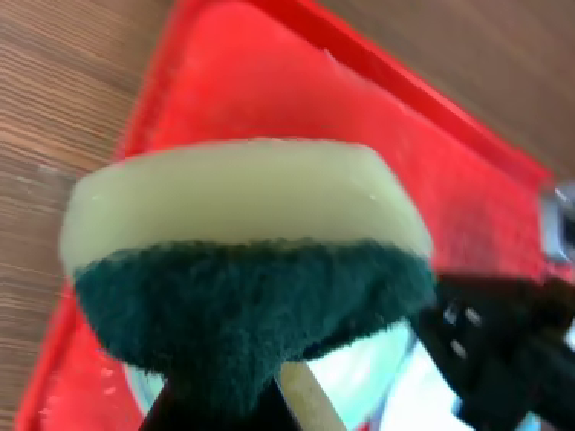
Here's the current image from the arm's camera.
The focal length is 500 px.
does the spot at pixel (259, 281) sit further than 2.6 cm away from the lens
Yes
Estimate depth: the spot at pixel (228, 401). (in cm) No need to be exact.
About 7 cm
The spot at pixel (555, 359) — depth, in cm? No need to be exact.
About 25 cm
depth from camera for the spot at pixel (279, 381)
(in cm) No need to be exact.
About 8 cm
